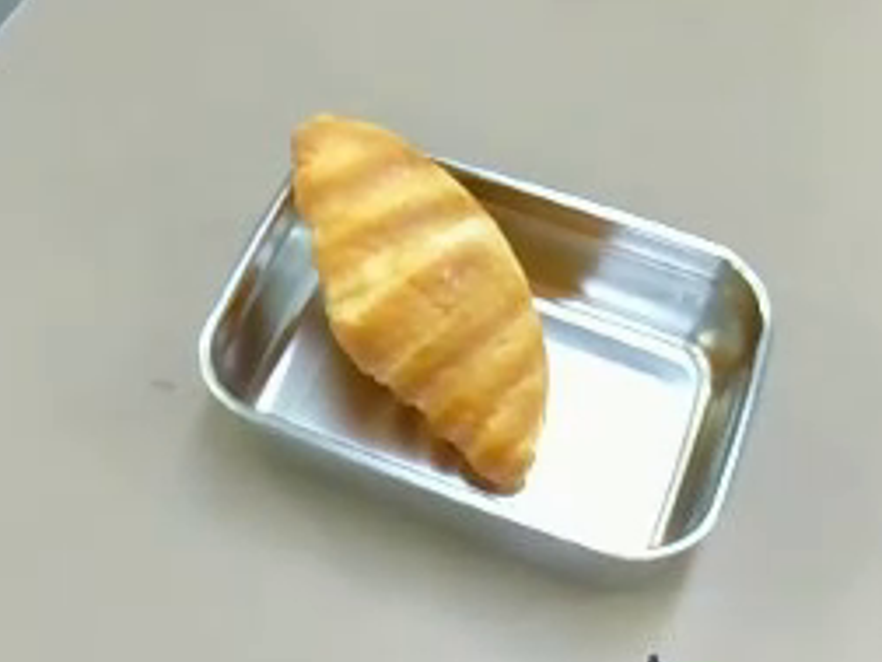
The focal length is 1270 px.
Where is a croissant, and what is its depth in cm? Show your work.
Pixel: (428, 306)
Endpoints: (295, 161), (545, 411)
Size in pixels = √((545 − 295)² + (411 − 161)²) = 354 px
True size ≈ 12.6 cm
Depth = focal length × true size ÷ size in pixels = 1270 × 12.6 ÷ 354 = 45.2 cm
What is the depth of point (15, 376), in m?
0.499
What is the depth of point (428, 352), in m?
0.427
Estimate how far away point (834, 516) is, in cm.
44.2
